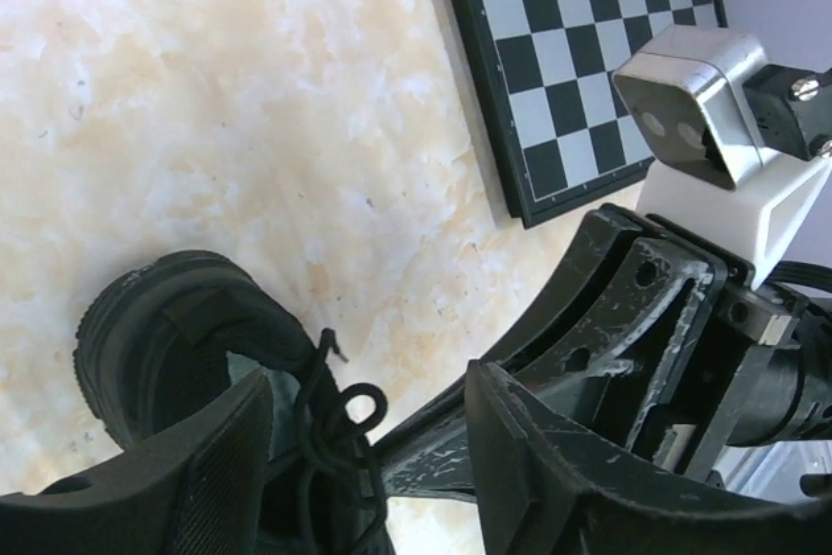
How far is the checkerboard near (551, 36) in front of your fingers, counting only the gripper's forward direction?
Answer:
approx. 0.315m
How far to the left or right of where the gripper is pointing is the shoe near (182, 327)?
Answer:
0.062m left
In the left-right direction, how far is the checkerboard near (551, 36) from the fingers?
Answer:
0.121m right
How far forward must the end effector still travel before its fingertips draw level with the shoe near (182, 327)?
Answer:
approx. 0.031m
